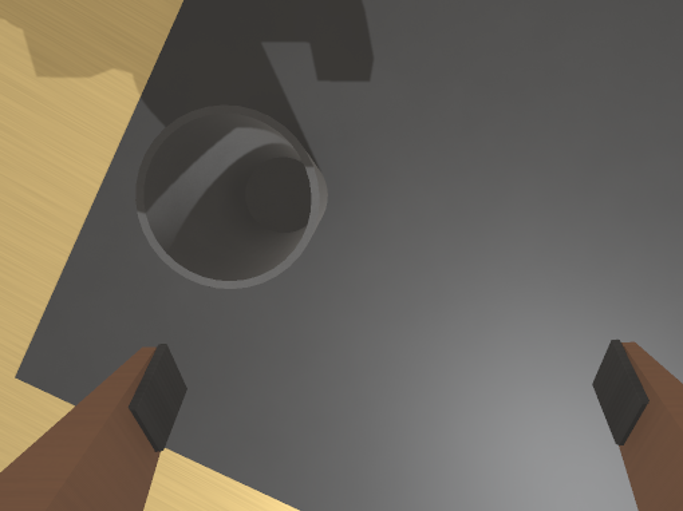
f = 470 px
Does the cup near (229, 197) lie closer than 30 cm to the tips of the claw? -> Yes.
Check whether the end effector's approach axis comes within 4 cm of the surface at (193, 127). -> No.
Horizontal alignment with the surface at (565, 496) requires moving which way, left or right? -> Right, judging by the image.
From the fingertips, how far forward (along the gripper axis) is the surface at (193, 127)? -> 9.6 cm ahead.
